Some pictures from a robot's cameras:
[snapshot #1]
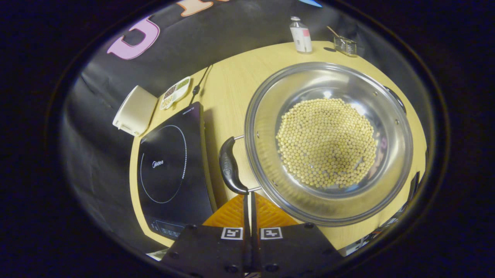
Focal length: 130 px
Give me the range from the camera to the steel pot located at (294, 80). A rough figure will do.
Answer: 20 cm
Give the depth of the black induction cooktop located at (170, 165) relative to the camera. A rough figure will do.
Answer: 20 cm
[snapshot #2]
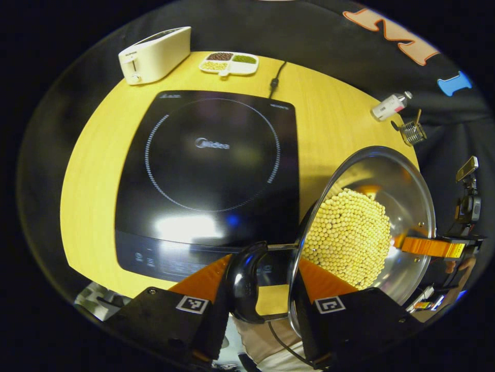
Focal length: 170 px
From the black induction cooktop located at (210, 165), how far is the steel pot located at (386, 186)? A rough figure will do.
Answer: 27 cm
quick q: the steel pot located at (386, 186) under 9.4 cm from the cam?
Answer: no
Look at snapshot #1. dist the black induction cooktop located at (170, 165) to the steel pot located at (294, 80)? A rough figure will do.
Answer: 30 cm
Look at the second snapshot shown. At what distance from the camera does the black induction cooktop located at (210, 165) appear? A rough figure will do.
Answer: 23 cm
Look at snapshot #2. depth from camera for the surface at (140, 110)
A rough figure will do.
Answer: 27 cm
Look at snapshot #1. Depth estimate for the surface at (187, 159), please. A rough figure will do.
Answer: 19 cm
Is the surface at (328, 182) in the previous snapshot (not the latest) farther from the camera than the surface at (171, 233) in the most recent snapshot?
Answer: no
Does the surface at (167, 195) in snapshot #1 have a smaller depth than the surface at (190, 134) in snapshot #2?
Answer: yes
